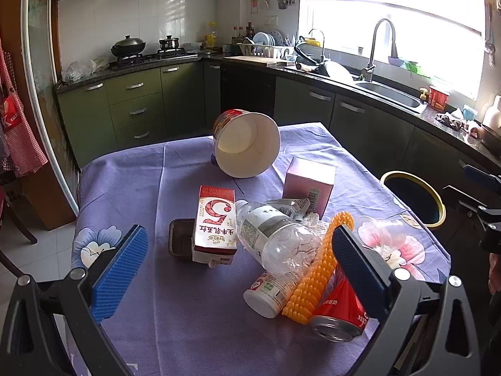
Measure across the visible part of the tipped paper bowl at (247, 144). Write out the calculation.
Physical span ≈ 13.3 cm
Edges: (244, 178), (248, 111)
Span in pixels = √((248 − 244)² + (178 − 111)²) = 67 px
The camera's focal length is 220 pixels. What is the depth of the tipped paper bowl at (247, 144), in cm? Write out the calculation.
Depth = focal length × physical span / span in pixels = 220 × 13.3 / 67 = 43.7 cm
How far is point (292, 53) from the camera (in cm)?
150.9
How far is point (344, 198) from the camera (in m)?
0.400
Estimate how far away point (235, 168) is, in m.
0.447
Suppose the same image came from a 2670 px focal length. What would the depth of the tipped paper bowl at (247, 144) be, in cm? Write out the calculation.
Depth = focal length × physical span / span in pixels = 2670 × 13.3 / 67 = 530.0 cm
